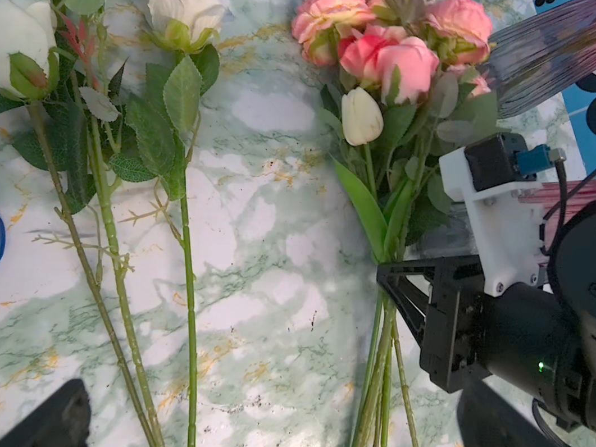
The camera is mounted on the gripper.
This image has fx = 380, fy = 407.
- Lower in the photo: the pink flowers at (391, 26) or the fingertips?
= the fingertips
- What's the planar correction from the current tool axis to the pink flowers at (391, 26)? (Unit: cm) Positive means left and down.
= [-11.6, -5.3]
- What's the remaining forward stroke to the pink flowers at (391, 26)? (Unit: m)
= 0.312
